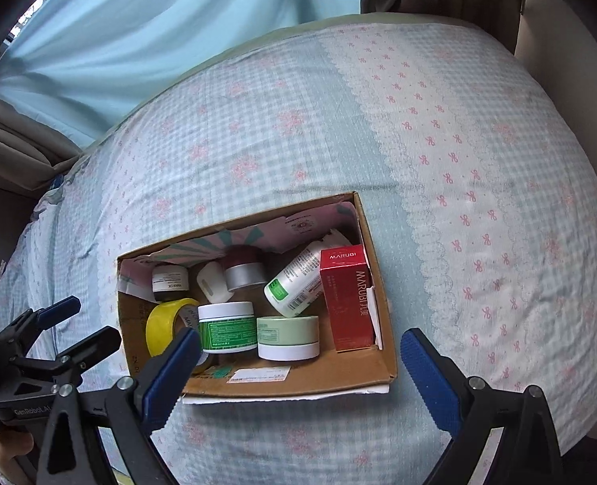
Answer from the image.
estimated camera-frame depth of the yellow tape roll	236 mm
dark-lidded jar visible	Yes
